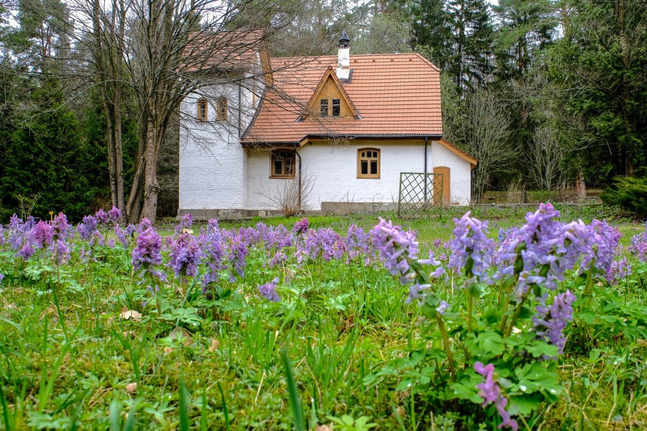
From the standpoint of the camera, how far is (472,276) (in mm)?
1389

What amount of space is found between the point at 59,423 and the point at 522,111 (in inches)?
1539

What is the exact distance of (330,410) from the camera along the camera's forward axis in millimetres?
1526

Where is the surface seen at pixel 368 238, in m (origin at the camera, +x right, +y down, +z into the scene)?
(0.36, 0.19, 3.62)

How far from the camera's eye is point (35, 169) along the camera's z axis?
1894cm

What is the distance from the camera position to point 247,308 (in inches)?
91.8

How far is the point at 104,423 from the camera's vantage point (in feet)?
4.44

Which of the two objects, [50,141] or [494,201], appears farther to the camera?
[494,201]

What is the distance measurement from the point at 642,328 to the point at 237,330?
1719 mm

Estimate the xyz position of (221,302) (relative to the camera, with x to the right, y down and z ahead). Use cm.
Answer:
(-53, 45, 232)

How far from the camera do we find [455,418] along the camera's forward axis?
139 cm

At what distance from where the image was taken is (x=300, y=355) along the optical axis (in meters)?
1.92

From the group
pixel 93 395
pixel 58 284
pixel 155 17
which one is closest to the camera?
pixel 93 395

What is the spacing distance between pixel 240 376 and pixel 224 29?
1202 centimetres

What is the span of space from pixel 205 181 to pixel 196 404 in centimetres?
2102

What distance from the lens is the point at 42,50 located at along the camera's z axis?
479 inches

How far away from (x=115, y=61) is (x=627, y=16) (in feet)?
65.5

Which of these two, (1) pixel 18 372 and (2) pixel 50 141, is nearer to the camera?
(1) pixel 18 372

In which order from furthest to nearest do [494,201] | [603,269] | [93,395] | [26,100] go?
[494,201]
[26,100]
[603,269]
[93,395]

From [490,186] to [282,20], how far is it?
90.6 ft

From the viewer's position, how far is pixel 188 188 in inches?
861

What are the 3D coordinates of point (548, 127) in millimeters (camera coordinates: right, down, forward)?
(14112, -5543, 28203)
